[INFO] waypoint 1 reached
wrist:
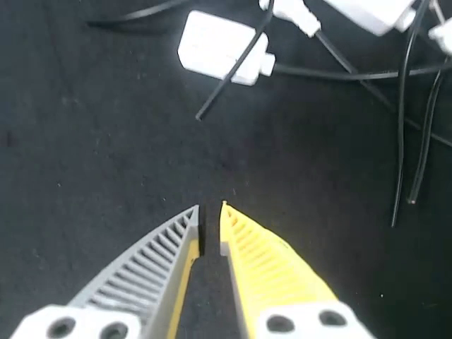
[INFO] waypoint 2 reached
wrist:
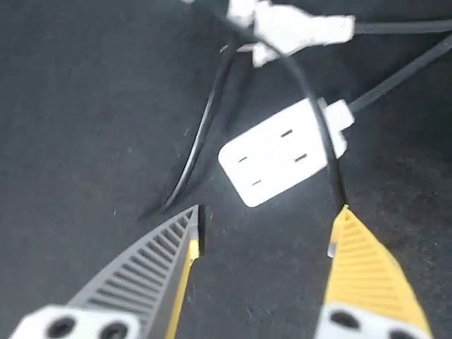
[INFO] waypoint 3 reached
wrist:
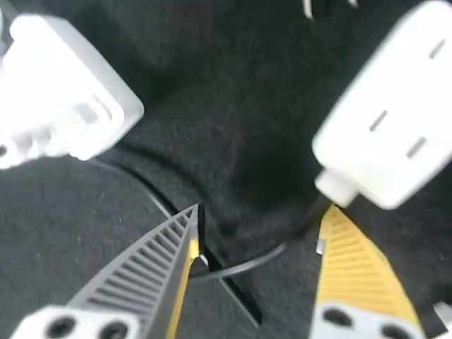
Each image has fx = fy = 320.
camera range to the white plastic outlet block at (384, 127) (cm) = 9
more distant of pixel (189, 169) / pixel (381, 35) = pixel (189, 169)
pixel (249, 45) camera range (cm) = 11
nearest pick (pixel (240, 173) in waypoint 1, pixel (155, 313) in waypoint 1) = pixel (155, 313) in waypoint 1
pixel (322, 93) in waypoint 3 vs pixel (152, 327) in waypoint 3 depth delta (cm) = 4
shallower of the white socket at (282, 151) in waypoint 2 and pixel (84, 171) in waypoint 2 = white socket at (282, 151) in waypoint 2
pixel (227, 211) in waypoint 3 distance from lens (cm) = 13
